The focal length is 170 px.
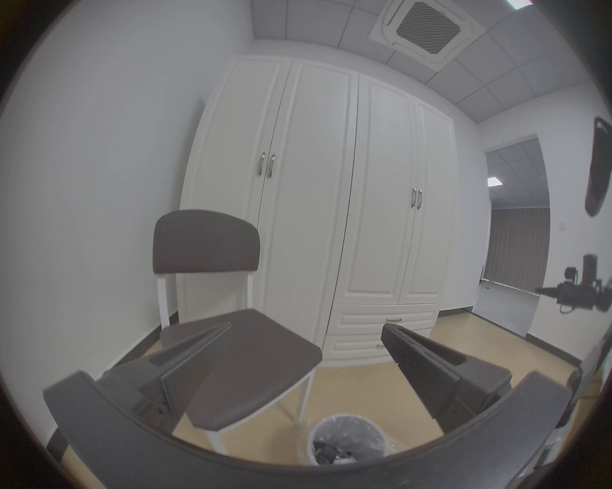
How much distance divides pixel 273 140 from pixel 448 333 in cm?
218.5

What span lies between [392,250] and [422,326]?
23.99 inches

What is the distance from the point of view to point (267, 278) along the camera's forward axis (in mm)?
741

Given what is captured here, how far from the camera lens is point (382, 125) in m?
0.732

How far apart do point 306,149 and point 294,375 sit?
33.13 inches

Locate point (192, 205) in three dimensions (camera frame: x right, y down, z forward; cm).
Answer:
(-52.4, -17.9, 66.0)

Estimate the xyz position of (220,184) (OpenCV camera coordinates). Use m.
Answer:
(-0.387, -0.272, 0.670)

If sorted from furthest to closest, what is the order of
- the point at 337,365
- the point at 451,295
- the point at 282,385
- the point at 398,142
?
the point at 451,295 > the point at 337,365 > the point at 398,142 > the point at 282,385

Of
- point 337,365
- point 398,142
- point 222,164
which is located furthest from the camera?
point 337,365

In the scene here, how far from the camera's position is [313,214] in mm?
736

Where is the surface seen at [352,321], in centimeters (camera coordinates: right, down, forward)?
(24.5, 41.1, 81.3)

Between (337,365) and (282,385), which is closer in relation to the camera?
(282,385)

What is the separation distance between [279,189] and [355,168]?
0.377 meters

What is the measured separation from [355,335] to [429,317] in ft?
1.789

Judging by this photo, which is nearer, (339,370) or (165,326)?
(165,326)

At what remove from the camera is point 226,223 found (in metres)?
0.534

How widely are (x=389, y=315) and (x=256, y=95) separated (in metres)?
1.389

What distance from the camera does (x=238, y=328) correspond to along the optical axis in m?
0.476

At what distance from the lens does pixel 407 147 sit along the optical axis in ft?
2.491

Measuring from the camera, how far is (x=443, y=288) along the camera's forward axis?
877 mm

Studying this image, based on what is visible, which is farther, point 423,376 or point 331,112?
point 331,112

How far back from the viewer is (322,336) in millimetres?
806

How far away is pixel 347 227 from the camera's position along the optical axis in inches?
29.93
